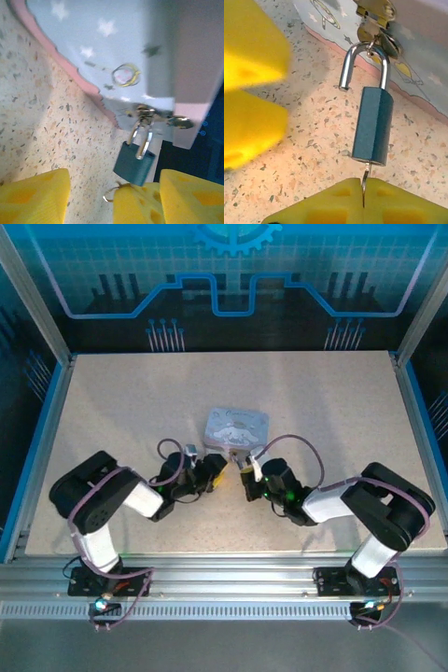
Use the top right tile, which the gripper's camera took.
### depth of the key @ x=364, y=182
8.8 centimetres

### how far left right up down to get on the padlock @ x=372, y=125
right by 0.3 centimetres / up by 2.1 centimetres

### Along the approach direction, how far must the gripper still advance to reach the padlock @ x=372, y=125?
1.1 centimetres

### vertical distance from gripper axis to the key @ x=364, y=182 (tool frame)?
up by 0.8 centimetres

